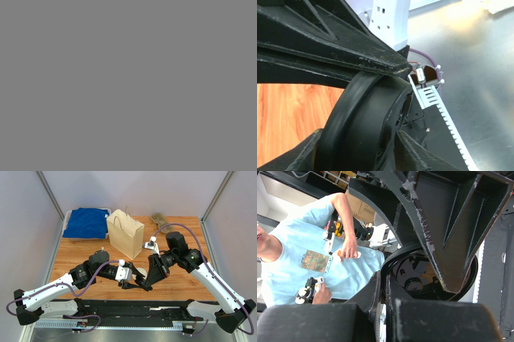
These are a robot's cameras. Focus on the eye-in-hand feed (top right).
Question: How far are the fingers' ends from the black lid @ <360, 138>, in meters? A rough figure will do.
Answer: 0.04 m

